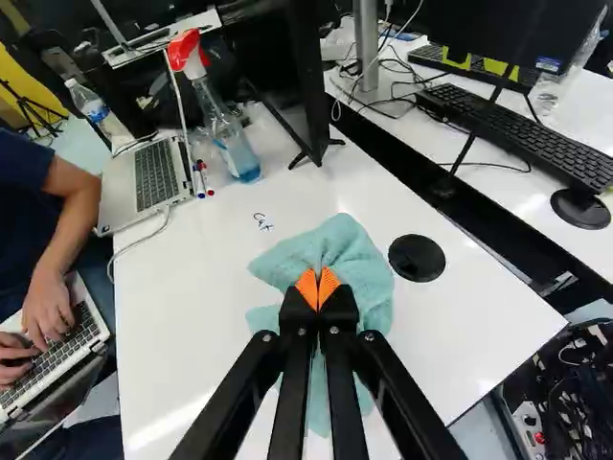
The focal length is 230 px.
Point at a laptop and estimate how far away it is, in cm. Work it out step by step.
Pixel: (147, 179)
Endpoints: (100, 200), (188, 161)
Size in the image = √((188 - 100)² + (200 - 161)²) = 96 px
Real size ≈ 23.4 cm
Distance = focal length × real size / size in the image = 230 × 23.4 / 96 = 56.1 cm
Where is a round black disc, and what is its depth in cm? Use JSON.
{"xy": [416, 258], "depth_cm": 37.4}
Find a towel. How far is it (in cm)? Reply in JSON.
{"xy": [339, 244], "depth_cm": 20.4}
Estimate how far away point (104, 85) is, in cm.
55.5
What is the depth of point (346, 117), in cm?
66.6
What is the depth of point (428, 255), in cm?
37.3
